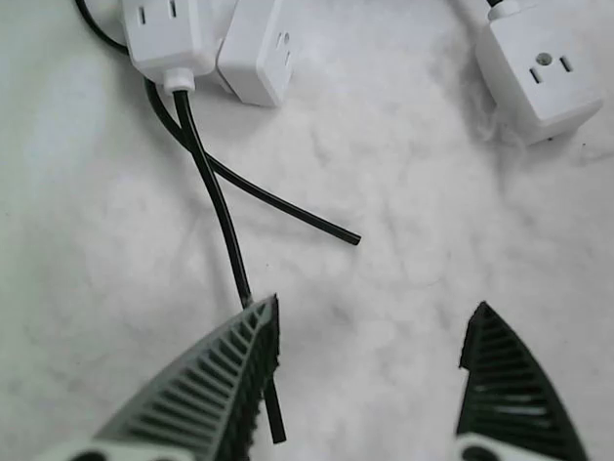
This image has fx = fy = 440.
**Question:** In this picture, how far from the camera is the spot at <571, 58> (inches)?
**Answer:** 5.9 inches, roughly.

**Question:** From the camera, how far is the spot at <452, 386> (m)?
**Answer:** Roughly 0.159 metres from the viewpoint.

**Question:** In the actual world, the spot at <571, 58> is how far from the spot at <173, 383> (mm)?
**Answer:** The distance is about 159 millimetres.

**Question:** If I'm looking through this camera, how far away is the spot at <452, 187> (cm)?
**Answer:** The depth is 17.3 centimetres.

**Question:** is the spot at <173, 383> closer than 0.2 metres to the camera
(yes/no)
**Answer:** Yes.

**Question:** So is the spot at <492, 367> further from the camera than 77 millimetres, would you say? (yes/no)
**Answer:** Yes.

